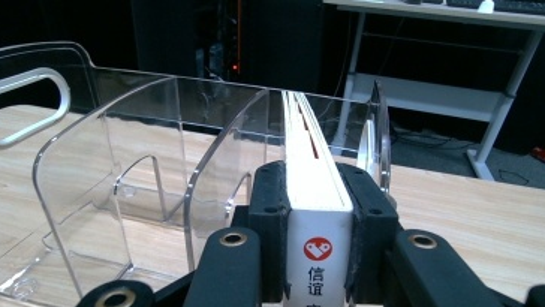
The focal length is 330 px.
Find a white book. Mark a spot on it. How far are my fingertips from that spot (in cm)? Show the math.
Where the fingertips would meet: pixel (308, 198), depth ≈ 11.2 cm
White book: pixel (321, 213), depth ≈ 7.7 cm
Ahead = object depth - fingertip depth = 7.7 - 11.2 = -3.5 cm
Right of the fingertips ≈ 0.0 cm
Down from the fingertips ≈ 0.1 cm
Distance = √(ahead² + right² + down²) = √((-3.5)² + 0.0² + 0.1²) = 3.5 cm
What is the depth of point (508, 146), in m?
1.775
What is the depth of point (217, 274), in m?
0.060
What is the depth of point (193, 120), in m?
0.278
